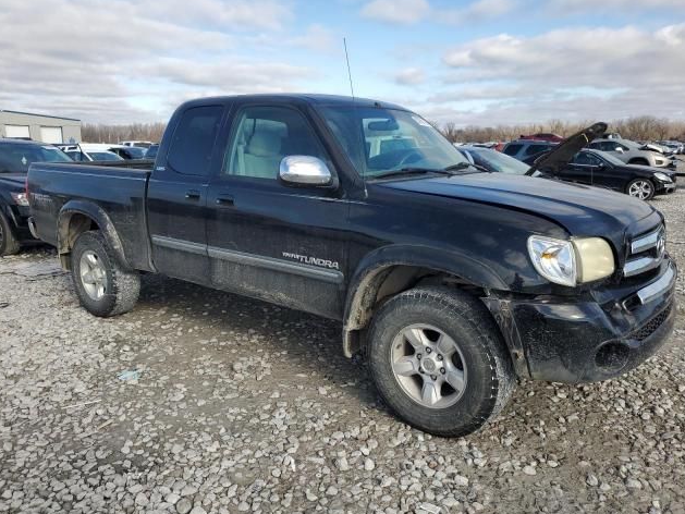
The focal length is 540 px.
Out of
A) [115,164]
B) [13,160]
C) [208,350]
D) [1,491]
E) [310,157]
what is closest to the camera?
[1,491]

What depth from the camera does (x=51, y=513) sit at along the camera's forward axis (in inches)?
96.7

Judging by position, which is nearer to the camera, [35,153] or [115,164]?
[115,164]

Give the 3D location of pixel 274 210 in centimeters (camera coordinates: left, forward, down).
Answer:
(44, 351, -30)

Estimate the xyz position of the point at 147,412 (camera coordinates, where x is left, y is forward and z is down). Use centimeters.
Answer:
(122, 335, 97)

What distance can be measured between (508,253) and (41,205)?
4809mm

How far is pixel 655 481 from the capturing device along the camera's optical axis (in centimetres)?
264

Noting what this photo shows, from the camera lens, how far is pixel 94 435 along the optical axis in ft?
10.2

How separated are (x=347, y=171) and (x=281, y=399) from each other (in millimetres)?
1536

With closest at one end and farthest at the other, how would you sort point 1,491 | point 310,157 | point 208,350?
point 1,491 < point 310,157 < point 208,350

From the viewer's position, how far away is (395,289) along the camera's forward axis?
3.32 meters

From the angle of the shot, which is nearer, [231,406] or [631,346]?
[631,346]

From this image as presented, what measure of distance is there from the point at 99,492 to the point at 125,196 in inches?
103

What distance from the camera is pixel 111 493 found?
8.49 feet

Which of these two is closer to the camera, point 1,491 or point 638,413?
point 1,491

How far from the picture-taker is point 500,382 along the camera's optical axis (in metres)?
2.76

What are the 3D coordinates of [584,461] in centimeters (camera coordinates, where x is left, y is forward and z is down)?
(-127, 283, 108)

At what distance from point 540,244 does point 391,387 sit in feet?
3.97

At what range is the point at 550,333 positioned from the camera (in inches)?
102

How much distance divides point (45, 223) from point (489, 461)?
4814mm

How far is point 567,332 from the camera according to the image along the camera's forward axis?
2.56 m

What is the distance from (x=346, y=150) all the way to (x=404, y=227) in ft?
2.33

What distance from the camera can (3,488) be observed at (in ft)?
8.62
